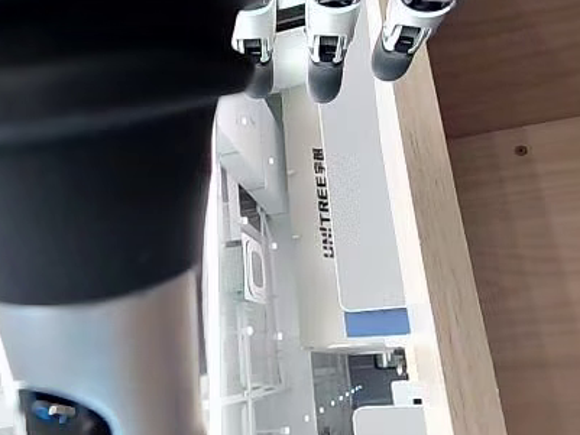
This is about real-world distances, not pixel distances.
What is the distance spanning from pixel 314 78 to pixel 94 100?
138mm

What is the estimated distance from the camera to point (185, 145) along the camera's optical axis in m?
0.062

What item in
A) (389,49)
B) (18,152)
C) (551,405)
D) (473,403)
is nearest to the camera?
(18,152)

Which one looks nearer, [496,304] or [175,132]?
[175,132]

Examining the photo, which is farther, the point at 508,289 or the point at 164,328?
the point at 508,289

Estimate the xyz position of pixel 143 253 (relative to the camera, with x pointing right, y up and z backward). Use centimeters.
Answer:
(-2.2, -0.5, -6.3)

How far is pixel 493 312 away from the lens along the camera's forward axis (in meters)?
0.397

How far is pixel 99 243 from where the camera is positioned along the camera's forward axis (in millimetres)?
59

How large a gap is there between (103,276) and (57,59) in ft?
0.099

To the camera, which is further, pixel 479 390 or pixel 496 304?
pixel 496 304

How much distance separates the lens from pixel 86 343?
6.4 cm

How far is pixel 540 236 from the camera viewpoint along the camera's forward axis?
400 millimetres

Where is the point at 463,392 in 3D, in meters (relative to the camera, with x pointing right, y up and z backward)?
(0.066, -0.067, -0.175)

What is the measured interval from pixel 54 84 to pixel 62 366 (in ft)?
0.136

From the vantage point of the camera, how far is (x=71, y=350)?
63 millimetres

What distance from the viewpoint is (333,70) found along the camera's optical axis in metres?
0.173

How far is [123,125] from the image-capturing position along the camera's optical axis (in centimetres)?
5.4

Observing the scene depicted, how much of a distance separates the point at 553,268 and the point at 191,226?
40.7 cm

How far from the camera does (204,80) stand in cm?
6.0

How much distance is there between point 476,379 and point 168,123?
178 millimetres

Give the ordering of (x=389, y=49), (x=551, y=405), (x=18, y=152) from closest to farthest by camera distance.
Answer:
(x=18, y=152)
(x=389, y=49)
(x=551, y=405)

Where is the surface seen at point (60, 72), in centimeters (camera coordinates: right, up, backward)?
(-2.8, 1.8, -5.0)
